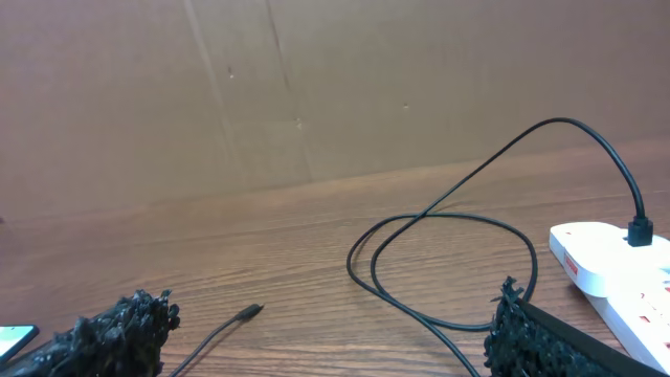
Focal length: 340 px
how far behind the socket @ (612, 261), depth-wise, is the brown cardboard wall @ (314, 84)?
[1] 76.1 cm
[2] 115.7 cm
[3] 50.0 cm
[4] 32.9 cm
4
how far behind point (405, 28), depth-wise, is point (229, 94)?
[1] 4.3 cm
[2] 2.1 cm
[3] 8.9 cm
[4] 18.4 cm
3
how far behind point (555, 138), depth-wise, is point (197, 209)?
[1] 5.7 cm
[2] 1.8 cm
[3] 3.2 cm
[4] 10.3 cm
4
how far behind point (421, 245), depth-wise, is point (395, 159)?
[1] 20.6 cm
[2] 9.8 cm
1
